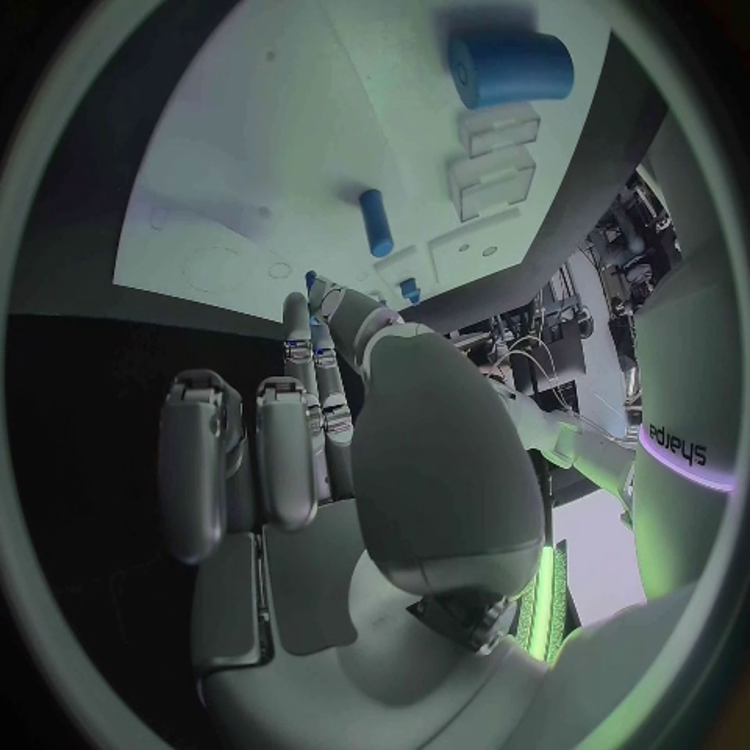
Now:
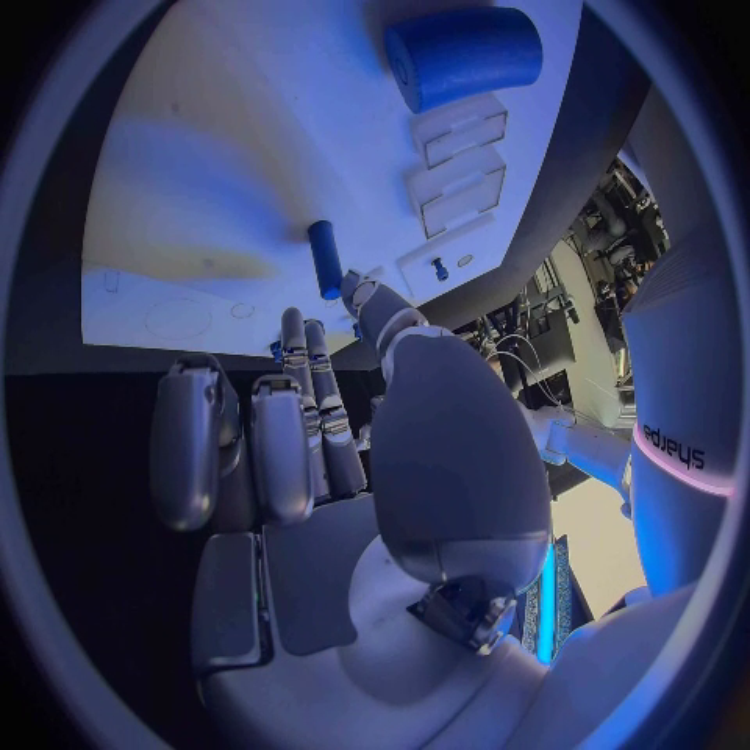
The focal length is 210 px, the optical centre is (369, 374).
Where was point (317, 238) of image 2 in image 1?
[368, 204]
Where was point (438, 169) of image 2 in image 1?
[478, 160]
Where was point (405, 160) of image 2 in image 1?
[450, 148]
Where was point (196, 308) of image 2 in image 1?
[237, 260]
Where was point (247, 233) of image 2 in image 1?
[303, 191]
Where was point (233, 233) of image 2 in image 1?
[290, 188]
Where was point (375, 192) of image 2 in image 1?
[421, 173]
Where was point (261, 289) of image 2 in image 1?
[303, 251]
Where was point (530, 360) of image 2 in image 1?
[544, 363]
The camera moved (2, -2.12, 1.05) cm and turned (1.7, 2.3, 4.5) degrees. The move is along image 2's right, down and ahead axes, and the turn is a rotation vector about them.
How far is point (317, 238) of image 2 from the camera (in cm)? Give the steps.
Match in image 1: (368, 204)
Lens distortion: too large to triangulate
Depth by eye ~ 11.6 cm
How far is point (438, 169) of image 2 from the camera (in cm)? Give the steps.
Match in image 1: (478, 160)
Lens distortion: too large to triangulate
Depth by eye ~ 10.2 cm
